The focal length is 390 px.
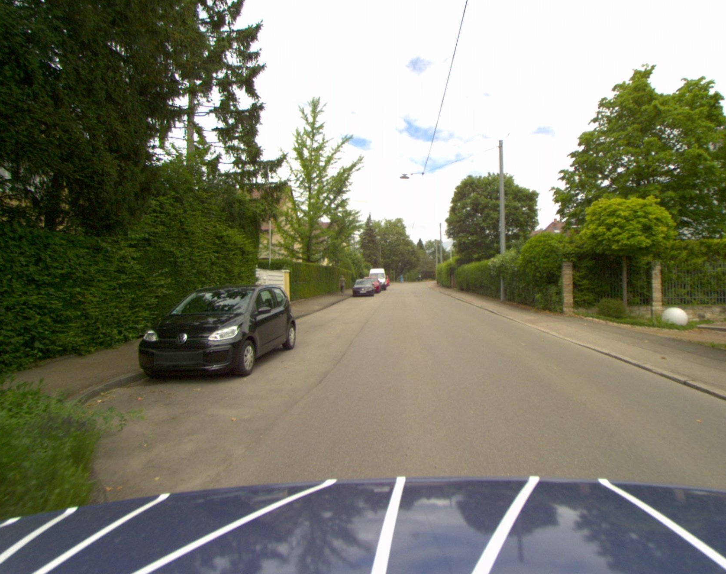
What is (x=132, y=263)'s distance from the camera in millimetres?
9166

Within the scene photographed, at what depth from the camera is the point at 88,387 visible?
6.46m

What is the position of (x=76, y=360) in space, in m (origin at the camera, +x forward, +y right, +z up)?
(7.97, -5.25, -1.36)

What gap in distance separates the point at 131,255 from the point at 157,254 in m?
1.24

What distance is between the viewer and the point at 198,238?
11.9 m

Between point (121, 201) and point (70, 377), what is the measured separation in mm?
3256

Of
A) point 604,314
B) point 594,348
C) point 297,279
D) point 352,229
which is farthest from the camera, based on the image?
point 352,229

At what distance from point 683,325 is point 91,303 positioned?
667 inches

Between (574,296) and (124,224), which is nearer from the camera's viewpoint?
(124,224)

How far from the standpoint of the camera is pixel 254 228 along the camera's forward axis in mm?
15916

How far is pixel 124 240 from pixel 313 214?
19.7m

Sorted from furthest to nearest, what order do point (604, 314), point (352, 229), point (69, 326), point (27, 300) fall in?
point (352, 229) → point (604, 314) → point (69, 326) → point (27, 300)

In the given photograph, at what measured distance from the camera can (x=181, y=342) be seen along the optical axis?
19.8 ft

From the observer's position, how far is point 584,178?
16.8 meters

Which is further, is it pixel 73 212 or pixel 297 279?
pixel 297 279

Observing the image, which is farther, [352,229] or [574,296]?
[352,229]

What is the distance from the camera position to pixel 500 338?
32.7ft

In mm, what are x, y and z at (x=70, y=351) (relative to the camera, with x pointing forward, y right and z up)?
(7701, -5173, -1147)

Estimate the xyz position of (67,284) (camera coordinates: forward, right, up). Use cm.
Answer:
(753, -513, 5)

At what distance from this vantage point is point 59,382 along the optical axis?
22.1ft

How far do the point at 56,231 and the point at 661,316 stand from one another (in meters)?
17.6

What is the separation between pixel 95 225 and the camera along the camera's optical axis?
7.85m

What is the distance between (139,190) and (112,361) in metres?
3.54
